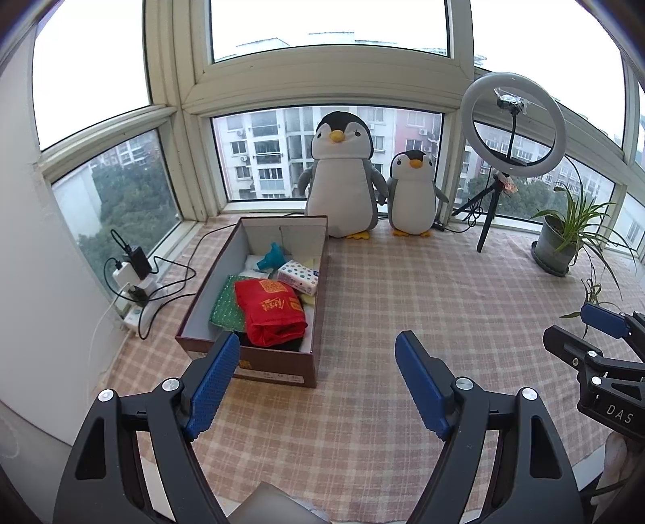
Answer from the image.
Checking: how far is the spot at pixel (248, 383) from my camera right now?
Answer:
Approximately 338 millimetres.
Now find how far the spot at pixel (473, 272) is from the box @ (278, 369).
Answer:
Approximately 468 millimetres.
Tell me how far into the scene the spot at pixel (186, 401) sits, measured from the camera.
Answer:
Approximately 66 millimetres.
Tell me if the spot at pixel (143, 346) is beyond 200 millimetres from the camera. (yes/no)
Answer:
Yes.
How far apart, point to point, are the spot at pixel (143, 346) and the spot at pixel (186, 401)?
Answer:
Approximately 444 millimetres.
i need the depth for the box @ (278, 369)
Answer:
Approximately 299 millimetres.
